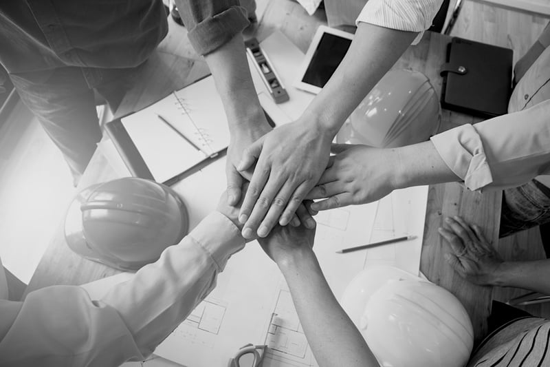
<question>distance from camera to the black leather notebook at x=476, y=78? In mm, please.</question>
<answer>About 1105mm</answer>
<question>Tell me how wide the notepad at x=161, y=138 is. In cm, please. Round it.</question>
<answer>About 18cm</answer>
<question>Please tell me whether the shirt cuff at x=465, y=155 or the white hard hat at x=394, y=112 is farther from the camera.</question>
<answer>The white hard hat</answer>
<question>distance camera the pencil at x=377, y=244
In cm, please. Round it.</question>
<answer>About 95cm</answer>
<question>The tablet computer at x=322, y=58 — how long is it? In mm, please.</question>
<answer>About 181mm</answer>
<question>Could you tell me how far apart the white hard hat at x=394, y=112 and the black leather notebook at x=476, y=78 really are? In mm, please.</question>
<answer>About 319mm</answer>
